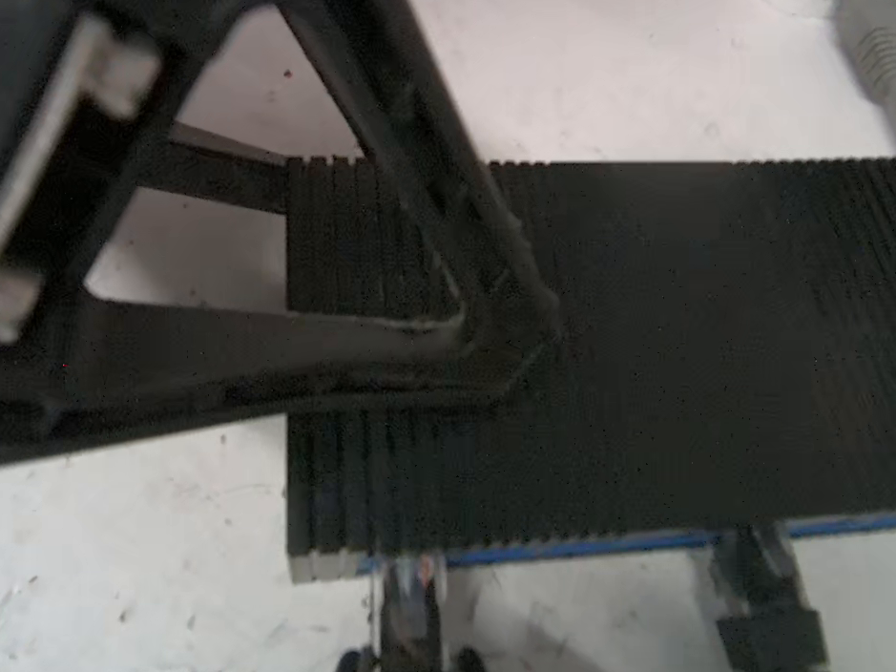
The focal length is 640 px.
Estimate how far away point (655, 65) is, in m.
0.174
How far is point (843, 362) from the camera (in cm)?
11.5
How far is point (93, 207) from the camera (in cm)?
5.5
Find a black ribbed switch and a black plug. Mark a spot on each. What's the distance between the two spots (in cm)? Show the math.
Black ribbed switch: at (737, 345), depth ~ 11.5 cm
Black plug: at (415, 602), depth ~ 9.5 cm
Offset in the image plane ~ 6.7 cm
Depth offset = 11.5 - 9.5 = 2.0 cm
Distance = sqrt(offset in the image plane**2 + depth offset**2) = sqrt(6.7**2 + 2.0**2) = 7.0 cm
